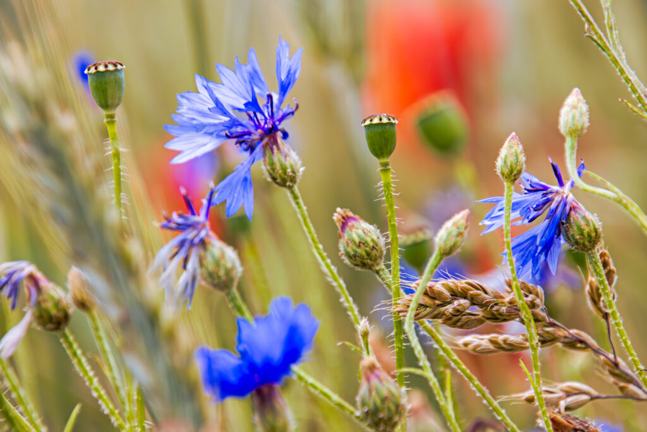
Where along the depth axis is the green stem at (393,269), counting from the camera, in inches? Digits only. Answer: 8.1
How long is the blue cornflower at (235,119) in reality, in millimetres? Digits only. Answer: 45
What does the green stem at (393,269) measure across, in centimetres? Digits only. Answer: 0.2
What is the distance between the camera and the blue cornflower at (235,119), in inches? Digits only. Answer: 8.8
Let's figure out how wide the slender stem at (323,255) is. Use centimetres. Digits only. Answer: 0.2
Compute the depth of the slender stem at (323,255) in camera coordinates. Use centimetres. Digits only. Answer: 21.8
